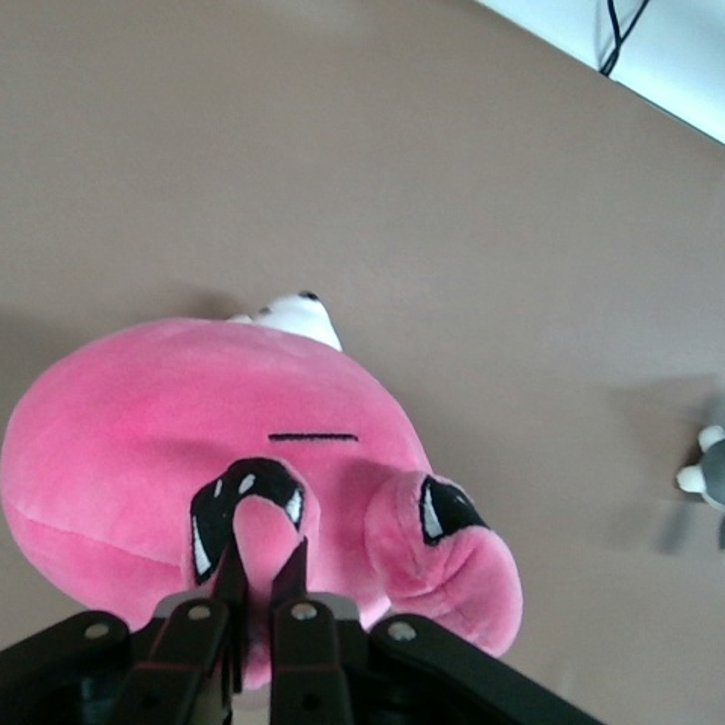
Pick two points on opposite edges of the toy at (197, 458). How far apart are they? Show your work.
True span: about 14.9 cm
Edge pixels: (3, 444), (439, 476)
Span in the image = sqrt((439 - 3)^2 + (476 - 444)^2) = 437 px
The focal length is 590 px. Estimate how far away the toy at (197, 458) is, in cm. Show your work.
Distance from the camera = focal length * true span / span in the image = 590 * 14.9 / 437 = 20.1 cm
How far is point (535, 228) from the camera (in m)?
0.713
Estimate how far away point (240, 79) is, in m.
0.560
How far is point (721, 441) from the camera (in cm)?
85.0
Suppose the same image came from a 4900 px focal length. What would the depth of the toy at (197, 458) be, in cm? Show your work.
Distance from the camera = focal length * true span / span in the image = 4900 * 14.9 / 437 = 167.1 cm
